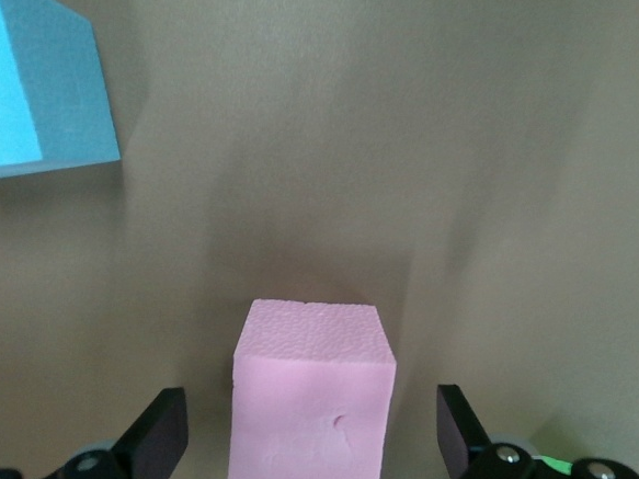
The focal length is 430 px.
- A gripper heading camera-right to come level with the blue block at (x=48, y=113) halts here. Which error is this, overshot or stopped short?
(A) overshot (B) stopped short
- A
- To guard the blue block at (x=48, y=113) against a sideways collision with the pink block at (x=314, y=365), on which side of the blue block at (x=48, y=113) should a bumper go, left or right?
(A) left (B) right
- B
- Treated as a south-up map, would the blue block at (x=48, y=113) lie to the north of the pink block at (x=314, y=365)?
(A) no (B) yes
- A
